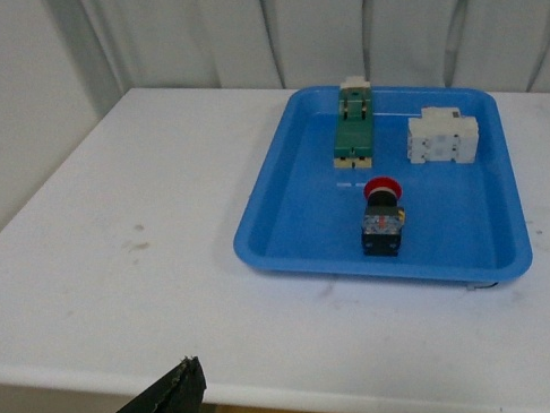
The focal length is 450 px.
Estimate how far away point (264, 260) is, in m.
0.391
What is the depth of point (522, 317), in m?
0.379
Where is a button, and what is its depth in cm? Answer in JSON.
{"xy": [383, 215], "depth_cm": 42.1}
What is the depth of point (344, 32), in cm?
57.2
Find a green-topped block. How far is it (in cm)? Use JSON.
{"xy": [355, 127], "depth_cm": 52.9}
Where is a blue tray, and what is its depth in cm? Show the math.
Position in the image: (294, 217)
Opposite edges: (259, 173), (516, 190)
Span in pixels = sqrt((516 - 259)^2 + (190 - 173)^2) = 258 px
True span ≈ 25.8 cm
Depth = focal length * true span / span in pixels = 450 * 25.8 / 258 = 45.0 cm
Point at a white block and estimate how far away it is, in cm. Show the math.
Position in the image: (443, 139)
Opposite edges: (407, 135), (478, 135)
Span in pixels = 478 - 407 = 71 px
True span ≈ 7.7 cm
Depth = focal length * true span / span in pixels = 450 * 7.7 / 71 = 48.8 cm
